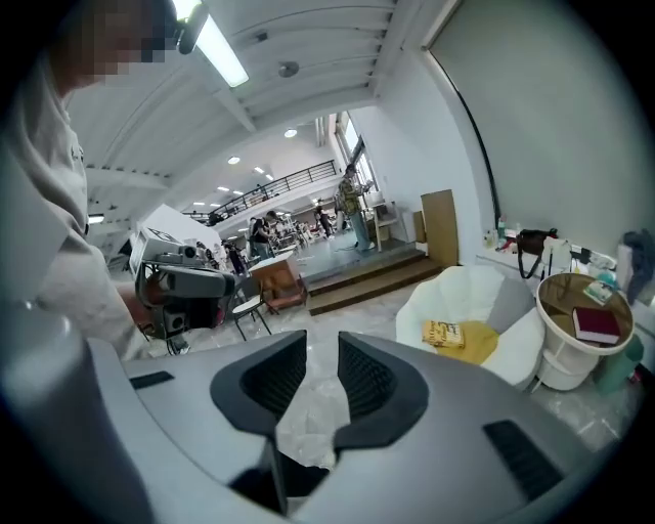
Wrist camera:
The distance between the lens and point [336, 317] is 69.0 in.
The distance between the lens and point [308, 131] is 225.5 in.
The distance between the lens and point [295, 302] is 90.3 in.
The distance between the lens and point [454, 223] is 58.2 in.
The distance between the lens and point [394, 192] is 111.0 in.
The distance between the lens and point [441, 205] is 63.5 in.
